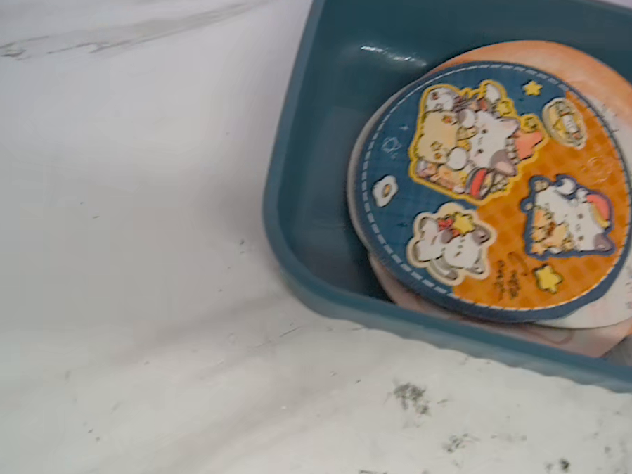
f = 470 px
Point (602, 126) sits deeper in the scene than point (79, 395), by 0.078 metres.
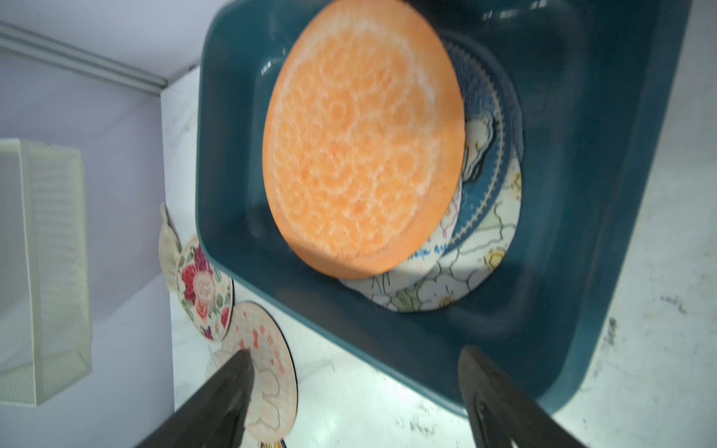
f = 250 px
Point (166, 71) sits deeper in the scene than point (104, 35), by 0.097 metres.
